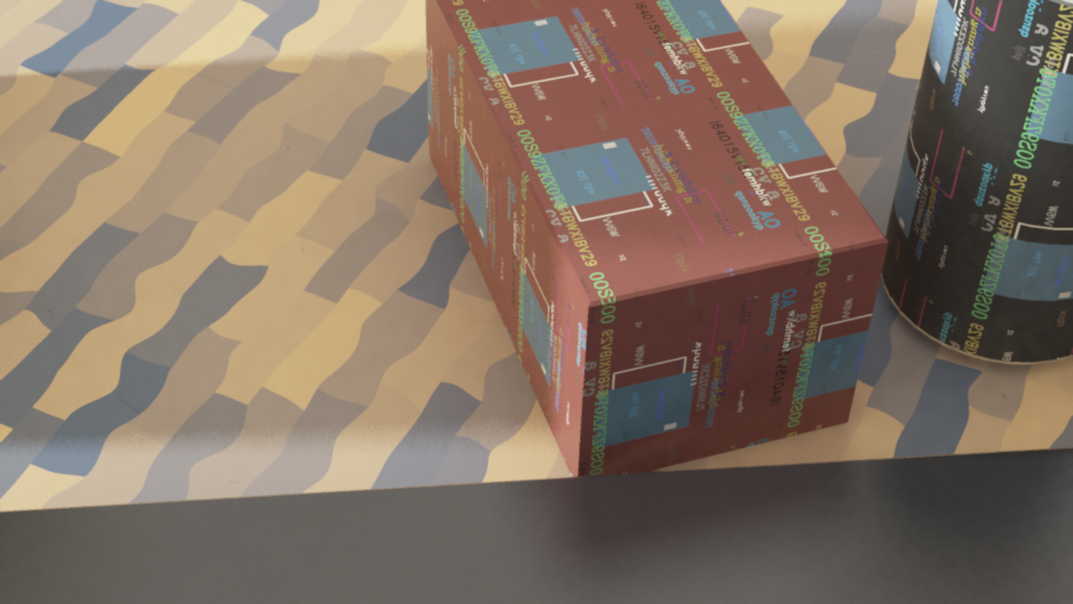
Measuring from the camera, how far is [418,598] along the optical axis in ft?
1.303

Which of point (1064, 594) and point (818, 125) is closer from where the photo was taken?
point (1064, 594)

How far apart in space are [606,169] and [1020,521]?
0.131 m

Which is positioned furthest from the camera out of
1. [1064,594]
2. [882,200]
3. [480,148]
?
[882,200]

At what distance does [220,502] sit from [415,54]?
0.199m

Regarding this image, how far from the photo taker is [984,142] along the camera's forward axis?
0.423 metres

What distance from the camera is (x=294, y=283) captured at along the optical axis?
0.487 m

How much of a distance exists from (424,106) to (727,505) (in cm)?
18.6

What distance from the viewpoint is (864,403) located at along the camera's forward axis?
0.459 meters

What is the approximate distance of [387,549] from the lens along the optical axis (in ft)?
1.334

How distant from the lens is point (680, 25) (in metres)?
0.467

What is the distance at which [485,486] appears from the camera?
0.421m

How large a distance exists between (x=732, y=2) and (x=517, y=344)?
18.2 centimetres

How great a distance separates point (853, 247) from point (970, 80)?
52mm

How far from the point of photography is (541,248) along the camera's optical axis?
419 millimetres

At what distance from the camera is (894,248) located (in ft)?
1.554

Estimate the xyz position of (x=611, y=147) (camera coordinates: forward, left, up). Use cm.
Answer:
(43.0, -1.9, 3.8)

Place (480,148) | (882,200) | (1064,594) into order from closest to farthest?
(1064,594), (480,148), (882,200)

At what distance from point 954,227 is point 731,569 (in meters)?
0.109

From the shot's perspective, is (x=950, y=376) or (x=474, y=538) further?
(x=950, y=376)

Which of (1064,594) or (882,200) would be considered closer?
(1064,594)

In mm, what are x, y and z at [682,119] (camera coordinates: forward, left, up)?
(438, -37, 46)

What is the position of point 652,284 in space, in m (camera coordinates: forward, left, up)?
(0.395, -0.026, 0.004)
